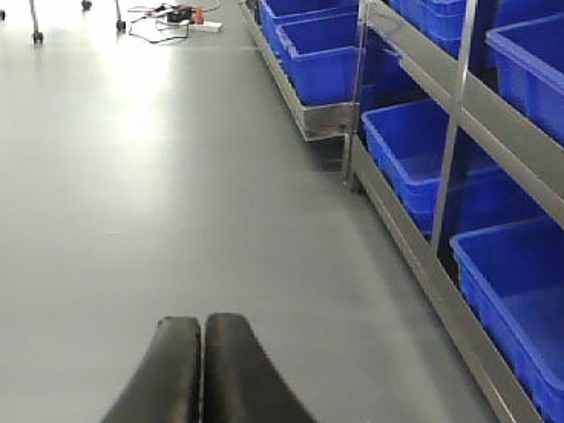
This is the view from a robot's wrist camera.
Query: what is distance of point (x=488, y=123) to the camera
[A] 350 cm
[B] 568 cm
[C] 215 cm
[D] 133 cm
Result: [D]
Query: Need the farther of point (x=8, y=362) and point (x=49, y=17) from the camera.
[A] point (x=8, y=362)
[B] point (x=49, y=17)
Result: [B]
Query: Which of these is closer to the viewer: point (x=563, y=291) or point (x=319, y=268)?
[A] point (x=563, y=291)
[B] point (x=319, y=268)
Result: [A]
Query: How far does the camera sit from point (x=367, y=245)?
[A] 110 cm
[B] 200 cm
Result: [B]
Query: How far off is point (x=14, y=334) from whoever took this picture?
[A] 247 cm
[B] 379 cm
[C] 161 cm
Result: [C]
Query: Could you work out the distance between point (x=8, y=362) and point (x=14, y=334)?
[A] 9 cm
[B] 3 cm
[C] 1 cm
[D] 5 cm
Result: [A]
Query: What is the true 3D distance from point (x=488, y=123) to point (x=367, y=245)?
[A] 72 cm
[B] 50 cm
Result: [A]
